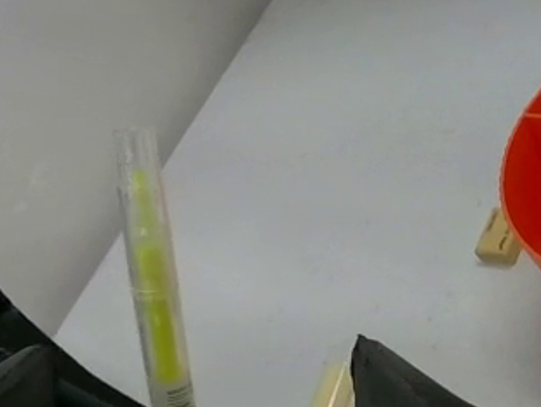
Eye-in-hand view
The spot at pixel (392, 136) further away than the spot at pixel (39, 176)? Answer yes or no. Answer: No
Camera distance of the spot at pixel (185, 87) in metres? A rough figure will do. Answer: 0.85
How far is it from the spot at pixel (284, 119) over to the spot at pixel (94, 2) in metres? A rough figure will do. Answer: 0.27
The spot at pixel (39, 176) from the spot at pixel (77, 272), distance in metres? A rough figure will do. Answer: 0.12
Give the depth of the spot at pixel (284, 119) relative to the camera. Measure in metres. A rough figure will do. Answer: 0.69
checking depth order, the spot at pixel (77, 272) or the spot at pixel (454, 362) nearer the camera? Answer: spot at pixel (454, 362)
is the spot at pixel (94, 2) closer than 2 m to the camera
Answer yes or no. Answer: Yes
